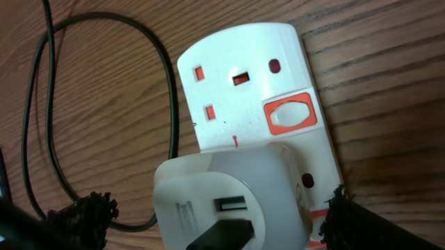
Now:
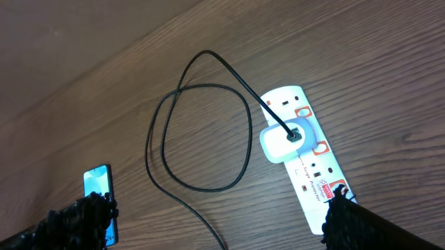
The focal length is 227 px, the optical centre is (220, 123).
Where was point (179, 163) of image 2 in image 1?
[73, 166]
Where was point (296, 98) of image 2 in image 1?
[274, 66]
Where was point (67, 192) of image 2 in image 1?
out of view
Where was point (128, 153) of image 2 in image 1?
[16, 134]
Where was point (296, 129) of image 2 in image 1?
[240, 201]
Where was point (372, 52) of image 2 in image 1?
out of view
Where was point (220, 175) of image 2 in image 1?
[128, 203]
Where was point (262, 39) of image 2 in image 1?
out of view
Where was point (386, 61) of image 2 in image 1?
out of view
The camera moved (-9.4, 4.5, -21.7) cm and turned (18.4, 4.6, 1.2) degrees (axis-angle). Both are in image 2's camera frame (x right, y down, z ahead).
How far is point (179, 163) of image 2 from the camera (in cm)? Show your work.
Match in image 1: (73, 166)
Lens distortion: small
With the camera's turn undone = (73, 166) rotated by (-18.4, -4.6, -1.2) degrees = (25, 260)
Shift in x = 25 - 179 = -154 px
Pixels from centre = 25 - 220 = -195 px
Depth = (focal length × move right - pixels from centre × move ahead) / shift = (227 × (-9.4) - (-195) × (-21.7)) / (-154) = (-2133.8 - 4231.5) / (-154) = -6365.3 / (-154) = 41.3 cm
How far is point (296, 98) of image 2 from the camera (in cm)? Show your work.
Match in image 1: (274, 66)
Lens distortion: small
With the camera's turn undone = (274, 66) rotated by (-18.4, -4.6, -1.2) degrees = (253, 140)
Shift in x = 253 - 296 = -43 px
Pixels from centre = 253 - 220 = 33 px
Depth = (focal length × move right - pixels from centre × move ahead) / shift = (227 × (-9.4) - 33 × (-21.7)) / (-43) = (-2133.8 - (-716.1)) / (-43) = -1417.7 / (-43) = 33.0 cm
